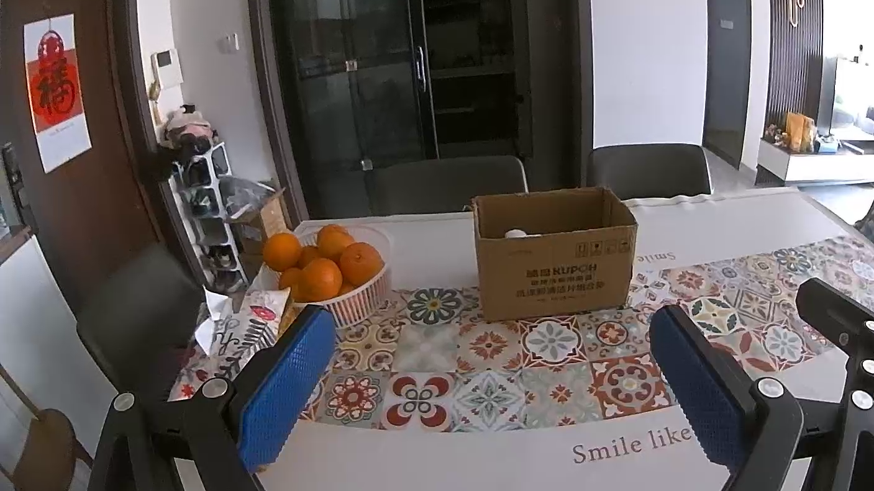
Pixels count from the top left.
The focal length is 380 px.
Prompt: If the camera turned toward the tissue pack and badly overshot, from which edge of the view would the tissue pack leave, left or right?
Response: right

Prompt: Is the strip of image to the left of the tissue pack narrower than the strip to its right?
Response: yes

